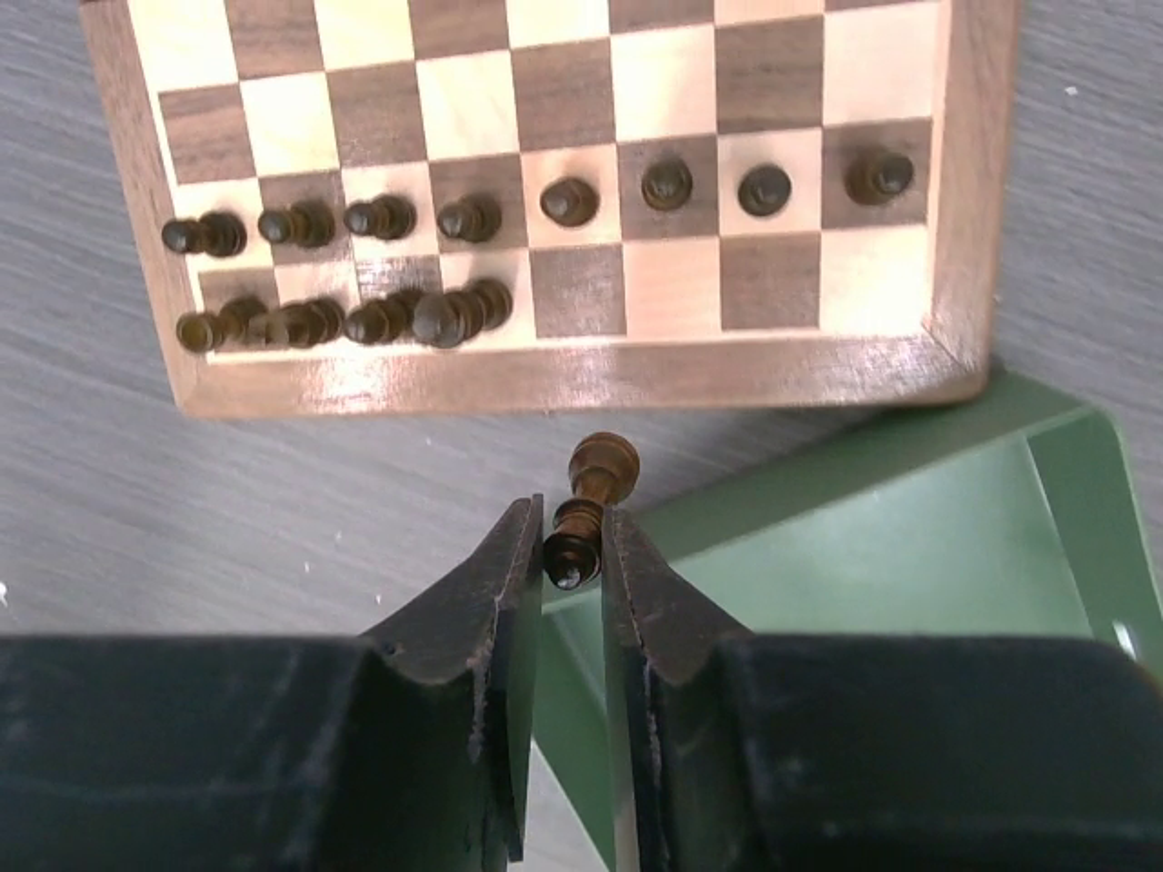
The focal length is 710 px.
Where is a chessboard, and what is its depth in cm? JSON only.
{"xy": [251, 108], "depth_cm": 23.1}
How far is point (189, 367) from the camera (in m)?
0.263
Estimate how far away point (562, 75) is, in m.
0.214
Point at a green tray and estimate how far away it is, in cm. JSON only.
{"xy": [978, 518], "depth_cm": 25.8}
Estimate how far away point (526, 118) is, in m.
0.219
